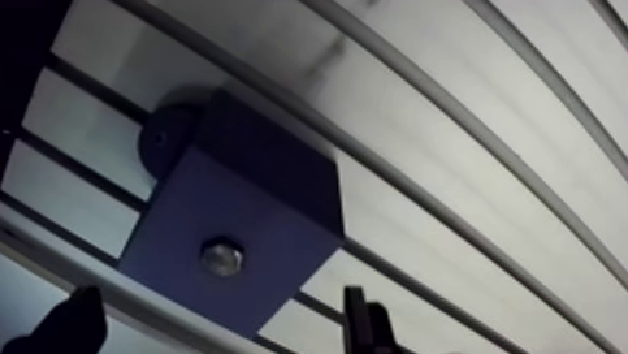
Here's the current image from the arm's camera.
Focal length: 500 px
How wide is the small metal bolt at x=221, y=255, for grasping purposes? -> About 18mm
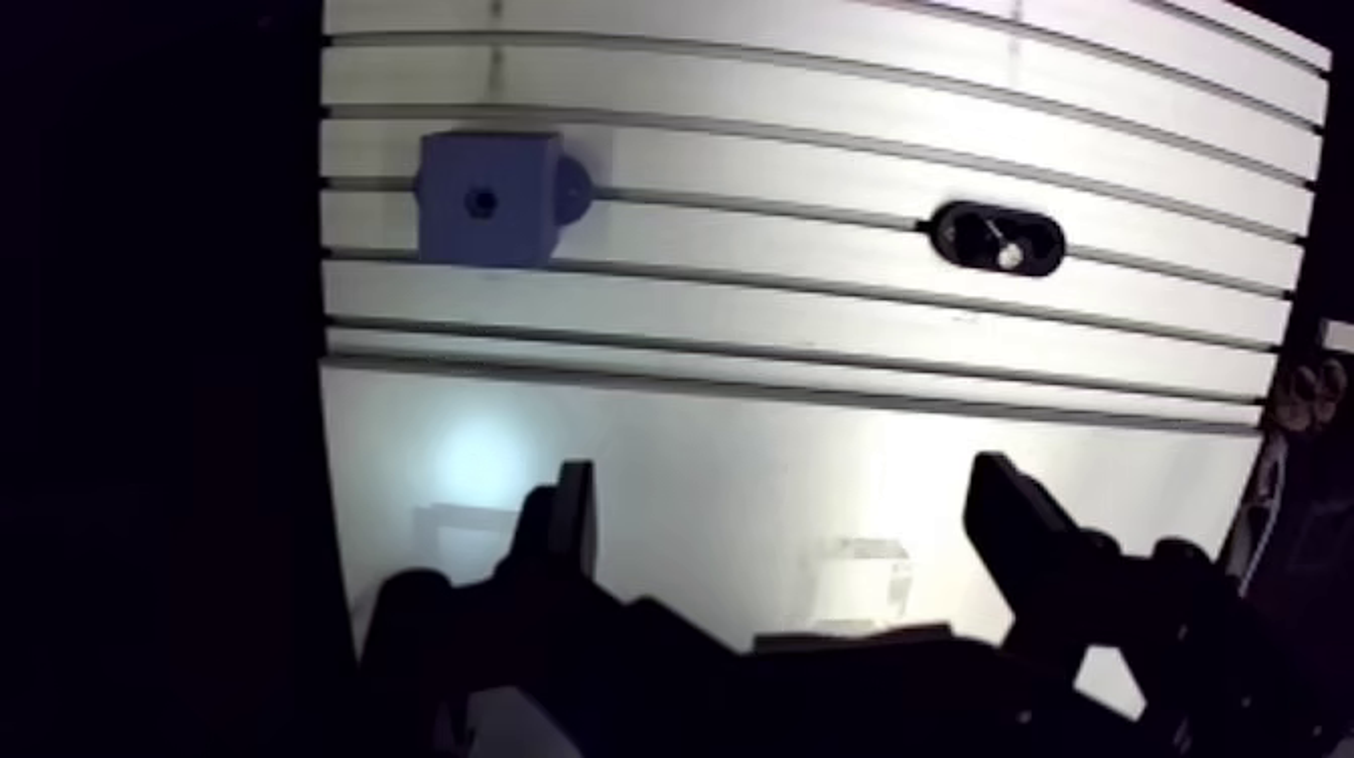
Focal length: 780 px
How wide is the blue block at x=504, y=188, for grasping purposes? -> About 77mm
